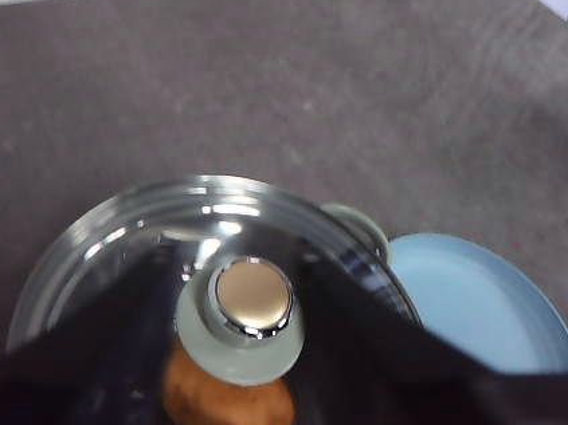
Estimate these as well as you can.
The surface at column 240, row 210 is 0.124 metres above the table.
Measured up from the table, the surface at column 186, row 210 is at 0.126 metres.
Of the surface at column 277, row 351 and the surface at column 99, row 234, the surface at column 277, row 351 is higher.
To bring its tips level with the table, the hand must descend 0.352 metres.
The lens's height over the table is 0.464 metres.
